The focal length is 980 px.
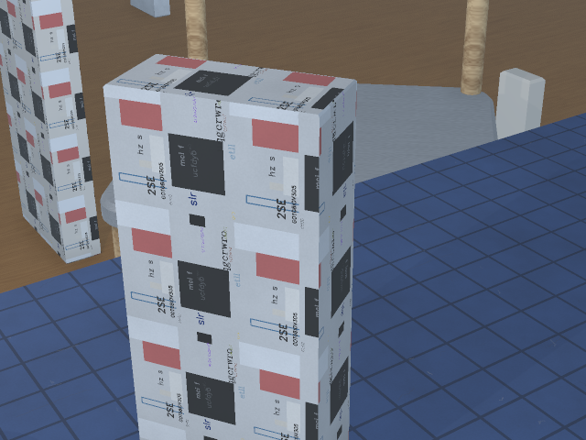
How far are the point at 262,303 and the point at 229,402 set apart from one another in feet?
0.184

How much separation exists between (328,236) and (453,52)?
266.2 centimetres

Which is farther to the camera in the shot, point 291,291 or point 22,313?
point 22,313

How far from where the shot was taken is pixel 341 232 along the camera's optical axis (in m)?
0.386

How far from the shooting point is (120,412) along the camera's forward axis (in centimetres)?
49.2

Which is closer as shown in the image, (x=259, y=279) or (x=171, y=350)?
(x=259, y=279)

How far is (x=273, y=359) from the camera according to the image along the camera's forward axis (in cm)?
39.5

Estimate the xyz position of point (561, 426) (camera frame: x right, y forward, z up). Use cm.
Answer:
(13.1, 47.9, -10.1)

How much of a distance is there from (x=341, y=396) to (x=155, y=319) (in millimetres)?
88

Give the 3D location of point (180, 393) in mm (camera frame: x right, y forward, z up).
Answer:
(-48, 424, -75)

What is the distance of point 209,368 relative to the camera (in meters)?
0.411

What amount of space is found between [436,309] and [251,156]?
24.9cm

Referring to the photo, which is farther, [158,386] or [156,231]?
[158,386]

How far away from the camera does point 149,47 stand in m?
3.013

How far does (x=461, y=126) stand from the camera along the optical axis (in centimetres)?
123.4

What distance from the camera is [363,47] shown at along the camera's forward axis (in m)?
2.995

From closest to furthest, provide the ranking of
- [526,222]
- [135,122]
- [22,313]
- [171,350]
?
[135,122] < [171,350] < [22,313] < [526,222]

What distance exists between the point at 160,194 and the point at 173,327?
2.42 inches

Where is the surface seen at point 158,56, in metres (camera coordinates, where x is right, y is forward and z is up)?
(-0.054, 0.396, 0.066)

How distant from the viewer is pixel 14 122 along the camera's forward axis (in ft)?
6.184

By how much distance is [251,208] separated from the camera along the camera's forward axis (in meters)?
0.366

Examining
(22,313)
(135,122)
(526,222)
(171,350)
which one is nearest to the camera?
(135,122)

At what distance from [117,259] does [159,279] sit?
0.234 metres
